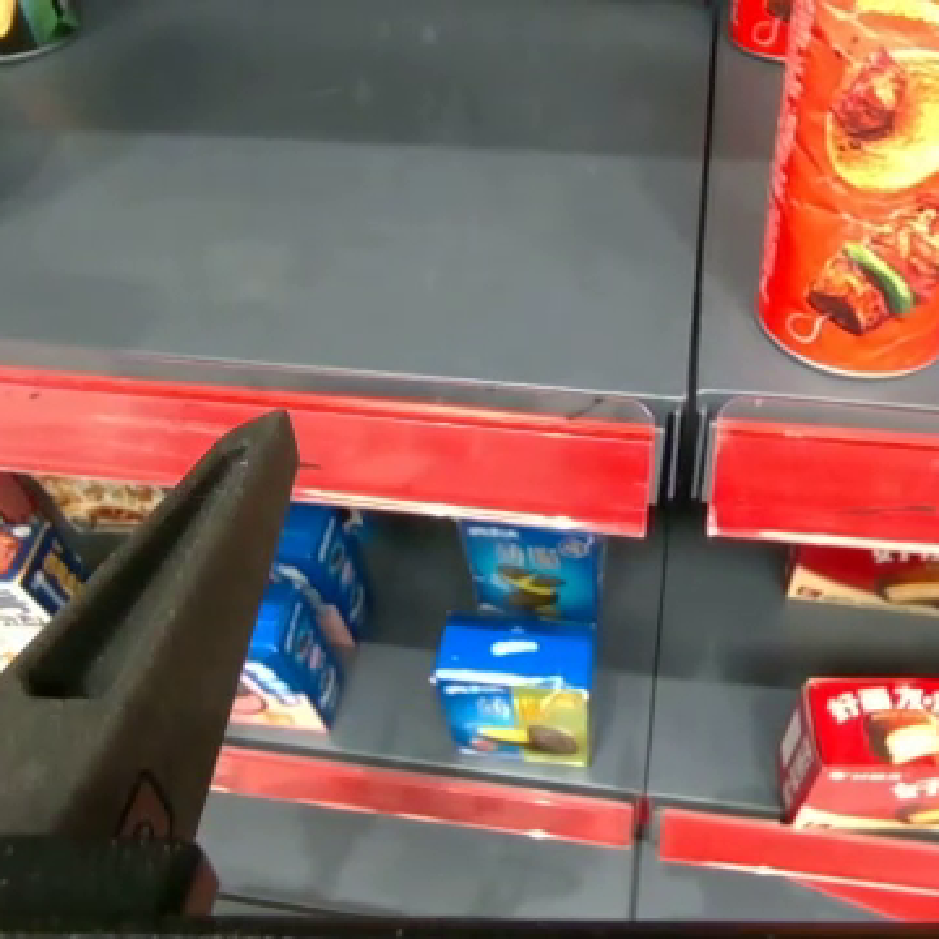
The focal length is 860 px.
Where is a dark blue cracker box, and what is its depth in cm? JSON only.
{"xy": [515, 663], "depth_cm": 49.8}
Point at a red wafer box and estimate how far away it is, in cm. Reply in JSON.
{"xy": [911, 752], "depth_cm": 48.6}
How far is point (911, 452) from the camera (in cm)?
26.2
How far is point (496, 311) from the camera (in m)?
0.299
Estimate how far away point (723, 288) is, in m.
0.300
